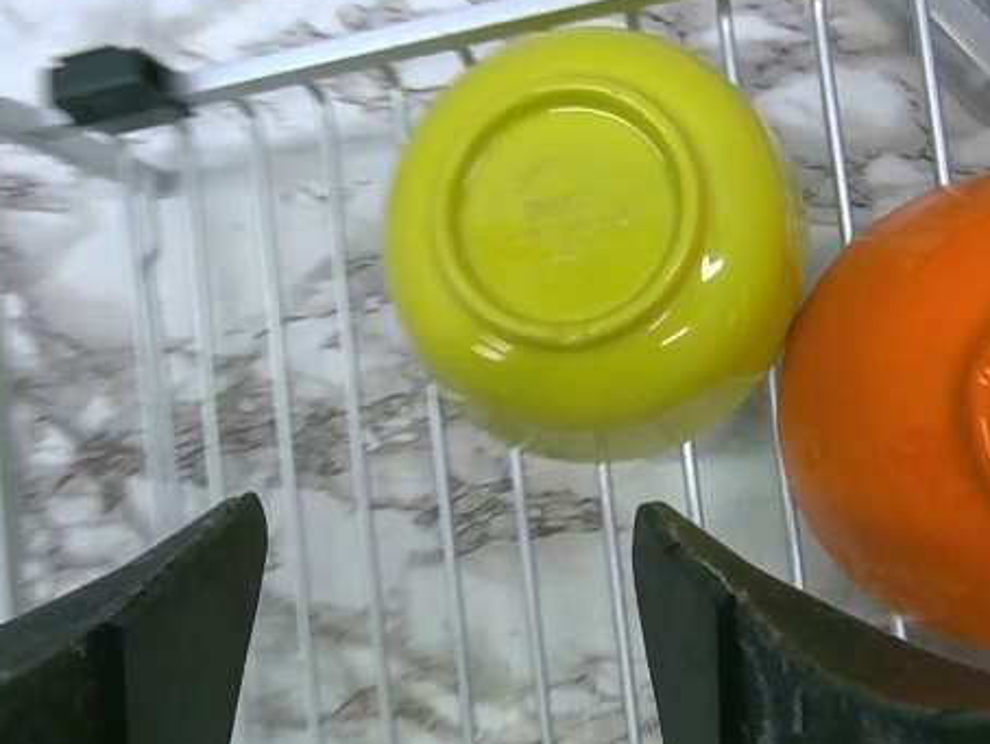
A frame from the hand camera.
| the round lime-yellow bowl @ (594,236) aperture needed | 0.092 metres. |
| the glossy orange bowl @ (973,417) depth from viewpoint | 0.162 metres. |
